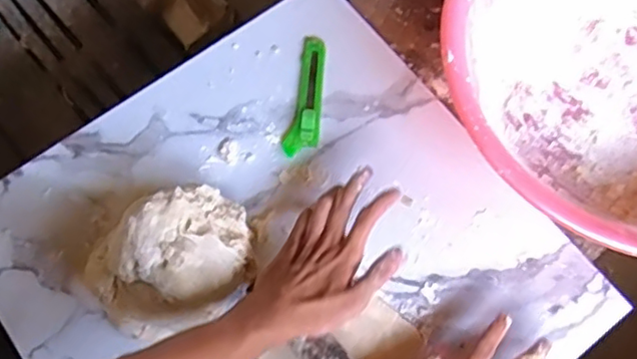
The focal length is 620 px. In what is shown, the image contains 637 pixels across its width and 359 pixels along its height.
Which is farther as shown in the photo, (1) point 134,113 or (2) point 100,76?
(2) point 100,76

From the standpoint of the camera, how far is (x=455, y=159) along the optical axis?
0.66 m

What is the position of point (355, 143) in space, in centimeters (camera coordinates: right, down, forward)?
(3.9, -3.8, 66.0)

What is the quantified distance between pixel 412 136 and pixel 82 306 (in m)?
0.38

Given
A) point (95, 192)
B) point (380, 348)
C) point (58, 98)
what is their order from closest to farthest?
point (380, 348)
point (95, 192)
point (58, 98)

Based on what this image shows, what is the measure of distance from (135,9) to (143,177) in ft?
2.01

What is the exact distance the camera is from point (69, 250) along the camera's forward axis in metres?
0.62

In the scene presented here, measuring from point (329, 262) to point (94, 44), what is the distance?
79.8cm

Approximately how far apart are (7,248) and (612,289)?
605 millimetres

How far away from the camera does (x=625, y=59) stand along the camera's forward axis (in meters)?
0.70

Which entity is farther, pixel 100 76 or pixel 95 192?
pixel 100 76

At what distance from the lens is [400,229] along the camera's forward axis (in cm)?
62.9

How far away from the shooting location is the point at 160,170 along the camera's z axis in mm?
652

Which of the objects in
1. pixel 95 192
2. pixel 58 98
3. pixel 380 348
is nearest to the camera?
pixel 380 348

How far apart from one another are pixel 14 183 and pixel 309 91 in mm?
325

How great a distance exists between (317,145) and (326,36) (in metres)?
0.14

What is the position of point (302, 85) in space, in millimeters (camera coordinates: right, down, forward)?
(-17, -103, 677)

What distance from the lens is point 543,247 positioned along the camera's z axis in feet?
2.05

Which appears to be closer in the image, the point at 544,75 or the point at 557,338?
the point at 557,338

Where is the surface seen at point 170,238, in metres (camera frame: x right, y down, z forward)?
(-0.131, 0.052, 0.547)

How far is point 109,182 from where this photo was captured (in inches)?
25.58

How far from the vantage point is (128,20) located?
115.3 cm

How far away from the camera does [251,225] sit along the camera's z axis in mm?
623
